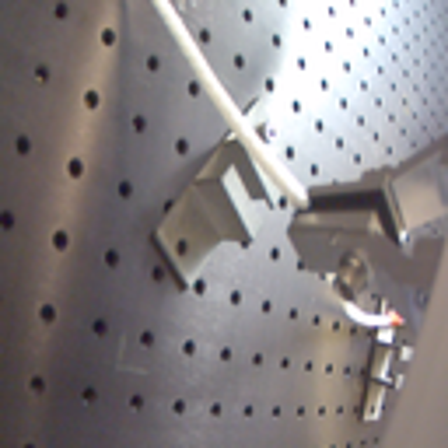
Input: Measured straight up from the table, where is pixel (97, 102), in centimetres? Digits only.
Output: 0.0
